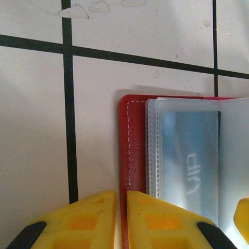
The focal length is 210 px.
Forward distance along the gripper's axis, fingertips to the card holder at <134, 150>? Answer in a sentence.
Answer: The remaining forward travel before the fingers are even with the card holder at <134, 150> is 0.012 m.
